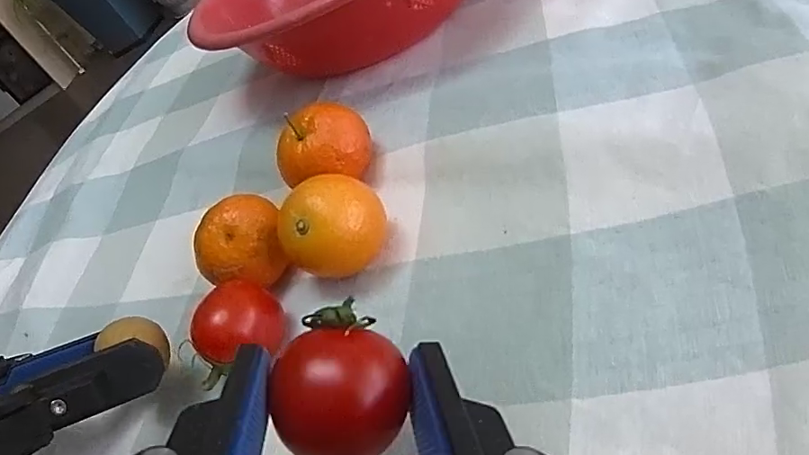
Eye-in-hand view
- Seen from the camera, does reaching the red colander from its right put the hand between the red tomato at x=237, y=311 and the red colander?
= no
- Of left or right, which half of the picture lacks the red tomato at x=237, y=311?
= right
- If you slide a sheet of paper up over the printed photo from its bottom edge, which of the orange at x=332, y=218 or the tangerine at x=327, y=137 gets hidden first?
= the orange
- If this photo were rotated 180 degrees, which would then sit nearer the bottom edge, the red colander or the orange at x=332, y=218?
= the red colander
